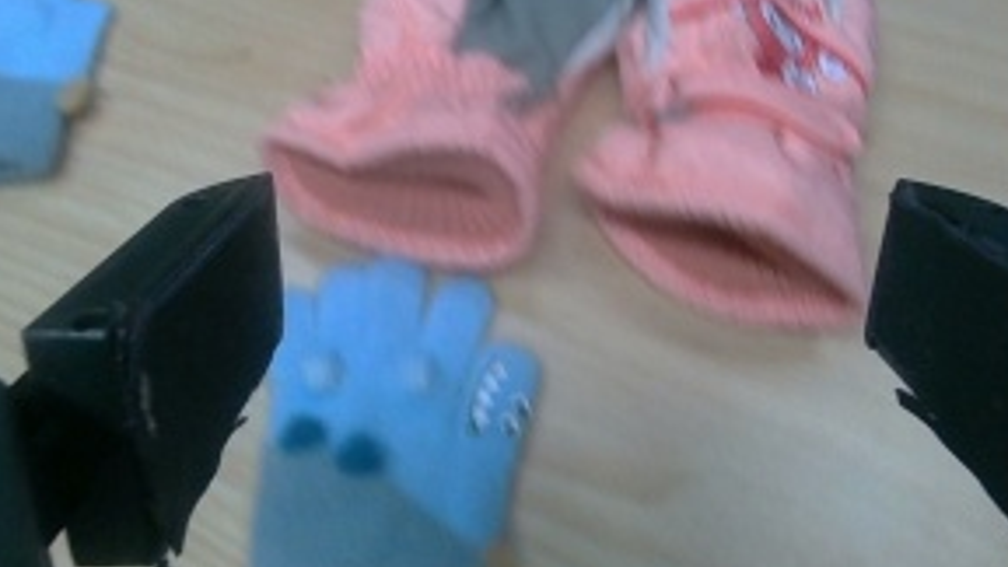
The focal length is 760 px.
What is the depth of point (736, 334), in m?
0.248
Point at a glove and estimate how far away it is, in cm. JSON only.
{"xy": [719, 176], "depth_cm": 22.7}
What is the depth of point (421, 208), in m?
0.251
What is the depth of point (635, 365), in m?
0.242
